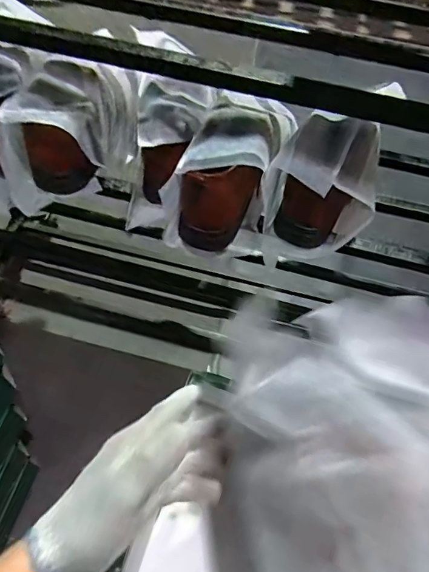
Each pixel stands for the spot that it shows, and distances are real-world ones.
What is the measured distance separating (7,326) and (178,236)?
77.8 centimetres

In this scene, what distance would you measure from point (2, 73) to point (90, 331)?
78.3cm

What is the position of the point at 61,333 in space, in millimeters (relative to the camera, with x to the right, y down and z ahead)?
(-431, 134, 1244)

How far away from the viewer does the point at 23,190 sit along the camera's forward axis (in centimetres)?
64.6

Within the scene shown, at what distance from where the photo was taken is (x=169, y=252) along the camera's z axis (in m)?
1.252

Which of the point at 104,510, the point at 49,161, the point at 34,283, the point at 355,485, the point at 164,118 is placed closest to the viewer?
the point at 355,485

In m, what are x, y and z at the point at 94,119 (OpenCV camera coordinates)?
(-0.167, -0.230, 0.621)

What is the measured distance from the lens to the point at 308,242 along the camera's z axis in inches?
25.91

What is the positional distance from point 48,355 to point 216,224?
0.817 metres

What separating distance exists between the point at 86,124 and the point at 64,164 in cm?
10.4

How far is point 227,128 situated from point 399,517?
475 millimetres

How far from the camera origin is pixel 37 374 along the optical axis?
1.250 metres

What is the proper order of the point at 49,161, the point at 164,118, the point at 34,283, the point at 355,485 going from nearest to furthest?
the point at 355,485 → the point at 164,118 → the point at 49,161 → the point at 34,283

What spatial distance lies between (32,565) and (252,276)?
981mm

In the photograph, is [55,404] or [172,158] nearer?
[172,158]

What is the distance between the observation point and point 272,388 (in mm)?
277

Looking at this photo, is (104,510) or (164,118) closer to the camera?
(104,510)

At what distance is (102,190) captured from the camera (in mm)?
682

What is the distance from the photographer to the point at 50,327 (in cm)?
123.2

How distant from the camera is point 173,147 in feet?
1.893

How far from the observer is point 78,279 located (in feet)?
3.999

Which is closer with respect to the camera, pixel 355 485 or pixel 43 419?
pixel 355 485

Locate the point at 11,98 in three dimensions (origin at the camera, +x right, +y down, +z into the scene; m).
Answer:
(-0.262, -0.241, 0.578)
